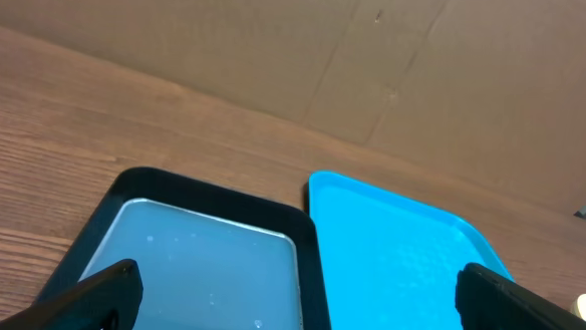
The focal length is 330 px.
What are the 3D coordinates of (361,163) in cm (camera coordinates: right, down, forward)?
(12.6, -0.2, 59.6)

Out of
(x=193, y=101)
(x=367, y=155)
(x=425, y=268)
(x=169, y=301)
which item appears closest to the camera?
(x=169, y=301)

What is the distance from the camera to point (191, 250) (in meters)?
0.29

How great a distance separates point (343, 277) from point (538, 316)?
0.942 feet

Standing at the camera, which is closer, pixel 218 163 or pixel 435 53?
pixel 218 163

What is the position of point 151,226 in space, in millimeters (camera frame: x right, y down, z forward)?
(-126, 54, 291)

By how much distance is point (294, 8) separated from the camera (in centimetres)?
53.0

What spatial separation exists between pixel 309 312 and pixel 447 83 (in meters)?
0.53

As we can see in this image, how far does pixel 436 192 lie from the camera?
62.6 centimetres

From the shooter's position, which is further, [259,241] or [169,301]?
[259,241]

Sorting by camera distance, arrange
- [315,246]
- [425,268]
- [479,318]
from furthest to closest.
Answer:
[425,268] → [315,246] → [479,318]

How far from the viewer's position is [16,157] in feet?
1.00

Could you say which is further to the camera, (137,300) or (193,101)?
(193,101)

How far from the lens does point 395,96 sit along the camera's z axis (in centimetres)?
62.8

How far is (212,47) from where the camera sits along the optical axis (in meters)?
0.55

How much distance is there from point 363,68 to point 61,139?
1.552ft

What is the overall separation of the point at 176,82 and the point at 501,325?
586 mm

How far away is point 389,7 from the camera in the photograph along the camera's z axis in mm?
542

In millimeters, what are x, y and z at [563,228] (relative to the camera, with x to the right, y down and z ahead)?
(630, 147, 739)

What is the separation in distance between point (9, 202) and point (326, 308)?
10.58 inches

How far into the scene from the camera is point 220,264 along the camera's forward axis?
288mm

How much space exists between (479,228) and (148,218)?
1.754 feet

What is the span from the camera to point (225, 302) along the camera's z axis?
261 mm
